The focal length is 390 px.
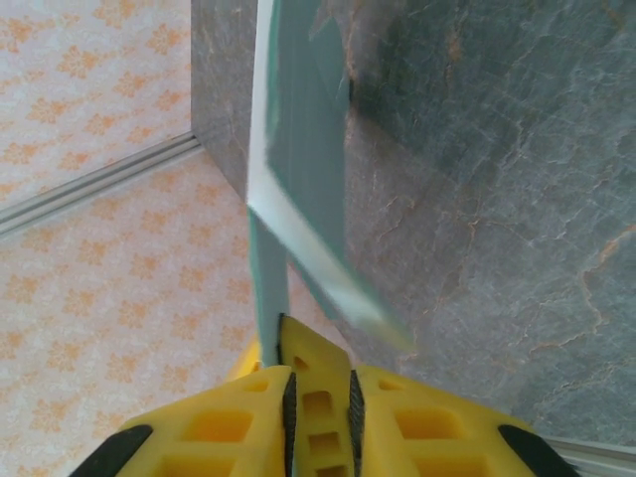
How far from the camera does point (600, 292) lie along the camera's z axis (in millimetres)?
289

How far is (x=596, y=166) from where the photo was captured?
0.810 feet

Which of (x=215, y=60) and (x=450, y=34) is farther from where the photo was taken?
(x=215, y=60)

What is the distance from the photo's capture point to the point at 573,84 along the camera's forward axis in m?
0.234

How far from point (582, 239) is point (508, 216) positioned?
56 millimetres

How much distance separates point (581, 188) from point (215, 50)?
0.495m

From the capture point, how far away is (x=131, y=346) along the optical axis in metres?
0.697

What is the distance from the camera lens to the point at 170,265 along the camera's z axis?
2.514 ft

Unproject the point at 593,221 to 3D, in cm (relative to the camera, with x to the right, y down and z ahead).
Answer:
(18.8, -1.0, 26.6)

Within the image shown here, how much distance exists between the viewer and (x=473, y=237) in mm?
359

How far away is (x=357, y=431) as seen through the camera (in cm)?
8.0

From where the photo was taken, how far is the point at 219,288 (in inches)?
30.70

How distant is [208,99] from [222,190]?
238mm

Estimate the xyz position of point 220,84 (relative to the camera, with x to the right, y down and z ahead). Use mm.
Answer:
(-156, -231, 594)

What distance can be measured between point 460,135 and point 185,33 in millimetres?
483

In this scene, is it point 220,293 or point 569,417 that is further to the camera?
point 220,293

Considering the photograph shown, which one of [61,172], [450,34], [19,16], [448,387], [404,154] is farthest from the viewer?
[61,172]

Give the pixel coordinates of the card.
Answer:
(298, 149)

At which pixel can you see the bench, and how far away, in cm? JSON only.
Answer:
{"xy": [477, 198], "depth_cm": 33.2}
